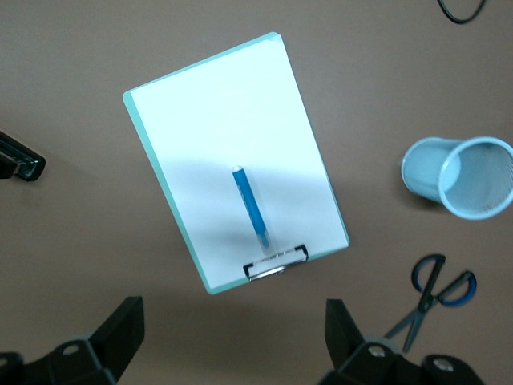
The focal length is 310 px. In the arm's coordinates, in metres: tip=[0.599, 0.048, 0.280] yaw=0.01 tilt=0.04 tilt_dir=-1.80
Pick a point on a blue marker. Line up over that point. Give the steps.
Blue marker: pixel (239, 176)
Going straight down, the gripper lands at: (250, 207)
Error right in the picture: about -0.015 m
Error up in the picture: about 0.043 m
Picture right, in the arm's axes = (cos(yaw), sin(yaw)) = (cos(0.01), sin(0.01)) = (1.000, 0.010)
Picture up, in the arm's axes = (-sin(yaw), cos(yaw)) = (-0.010, 1.000)
Move = error right * picture right + error up * picture up = -0.015 * (1.000, 0.010) + 0.043 * (-0.010, 1.000) = (-0.015, 0.043) m
New position = tip + move = (0.599, 0.048) + (-0.015, 0.043) = (0.584, 0.091) m
Distance to move = sqrt((-0.015)^2 + 0.043^2) = 0.046 m
Lined up already (within 0.02 m)? 0.046 >= 0.02, so no
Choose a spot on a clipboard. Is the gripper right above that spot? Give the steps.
Clipboard: pixel (228, 110)
Going straight down, the gripper lands at: (250, 207)
Error right in the picture: about -0.028 m
Error up in the picture: about 0.130 m
Picture right, in the arm's axes = (cos(yaw), sin(yaw)) = (cos(0.01), sin(0.01)) = (1.000, 0.010)
Picture up, in the arm's axes = (-sin(yaw), cos(yaw)) = (-0.010, 1.000)
Move = error right * picture right + error up * picture up = -0.028 * (1.000, 0.010) + 0.130 * (-0.010, 1.000) = (-0.029, 0.130) m
New position = tip + move = (0.599, 0.048) + (-0.029, 0.130) = (0.570, 0.178) m
Distance to move = sqrt((-0.029)^2 + 0.130^2) = 0.133 m
Lined up (within 0.02 m)? 0.133 >= 0.02, so no
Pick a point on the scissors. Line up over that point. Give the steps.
Scissors: pixel (428, 301)
Going straight down, the gripper lands at: (250, 207)
Error right in the picture: about 0.262 m
Error up in the picture: about -0.147 m
Picture right, in the arm's axes = (cos(yaw), sin(yaw)) = (cos(0.01), sin(0.01)) = (1.000, 0.010)
Picture up, in the arm's axes = (-sin(yaw), cos(yaw)) = (-0.010, 1.000)
Move = error right * picture right + error up * picture up = 0.262 * (1.000, 0.010) + (-0.147) * (-0.010, 1.000) = (0.263, -0.144) m
New position = tip + move = (0.599, 0.048) + (0.263, -0.144) = (0.862, -0.096) m
Distance to move = sqrt(0.263^2 + (-0.144)^2) = 0.300 m
Lined up already (within 0.02 m)? 0.300 >= 0.02, so no
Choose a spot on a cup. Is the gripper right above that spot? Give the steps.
Cup: pixel (466, 176)
Going straight down, the gripper lands at: (250, 207)
Error right in the picture: about 0.284 m
Error up in the picture: about 0.042 m
Picture right, in the arm's axes = (cos(yaw), sin(yaw)) = (cos(0.01), sin(0.01)) = (1.000, 0.010)
Picture up, in the arm's axes = (-sin(yaw), cos(yaw)) = (-0.010, 1.000)
Move = error right * picture right + error up * picture up = 0.284 * (1.000, 0.010) + 0.042 * (-0.010, 1.000) = (0.284, 0.045) m
New position = tip + move = (0.599, 0.048) + (0.284, 0.045) = (0.883, 0.093) m
Distance to move = sqrt(0.284^2 + 0.045^2) = 0.288 m
Lined up (within 0.02 m)? 0.288 >= 0.02, so no
